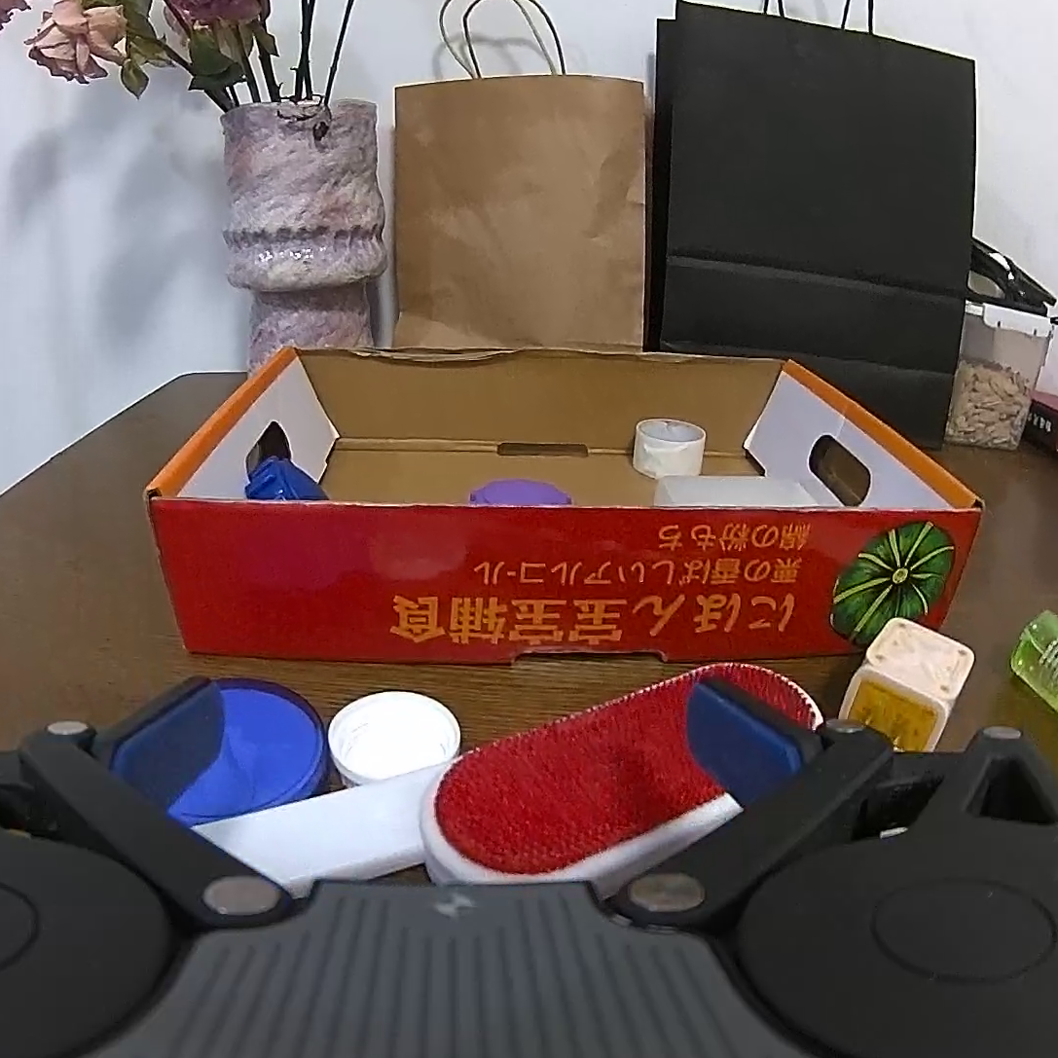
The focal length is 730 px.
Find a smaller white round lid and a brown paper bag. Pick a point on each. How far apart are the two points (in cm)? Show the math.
Smaller white round lid: at (383, 736), depth ≈ 21.7 cm
Brown paper bag: at (518, 238), depth ≈ 54.0 cm
Offset in the image plane ≈ 28.8 cm
Depth offset = 54.0 - 21.7 = 32.3 cm
Total distance = sqrt(offset in the image plane^2 + depth offset^2) = sqrt(28.8^2 + 32.3^2) = 43.3 cm
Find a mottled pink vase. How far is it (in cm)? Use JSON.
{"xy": [307, 212], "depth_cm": 50.1}
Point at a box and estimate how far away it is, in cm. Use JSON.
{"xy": [393, 568], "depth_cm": 25.2}
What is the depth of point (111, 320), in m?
0.693
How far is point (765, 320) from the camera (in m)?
0.496
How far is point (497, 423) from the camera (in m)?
0.469
